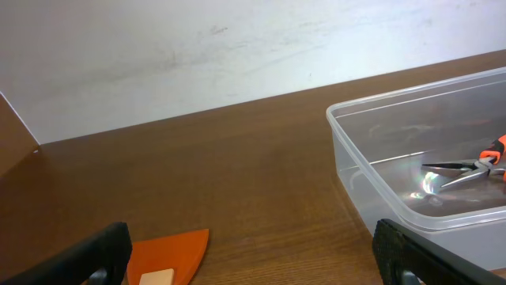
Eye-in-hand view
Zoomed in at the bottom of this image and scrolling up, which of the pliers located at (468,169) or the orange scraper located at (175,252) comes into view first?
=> the orange scraper
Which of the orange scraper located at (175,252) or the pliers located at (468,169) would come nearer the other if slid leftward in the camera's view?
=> the pliers
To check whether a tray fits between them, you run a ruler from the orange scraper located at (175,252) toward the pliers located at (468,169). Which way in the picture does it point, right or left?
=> right
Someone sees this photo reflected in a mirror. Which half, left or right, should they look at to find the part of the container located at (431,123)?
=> left
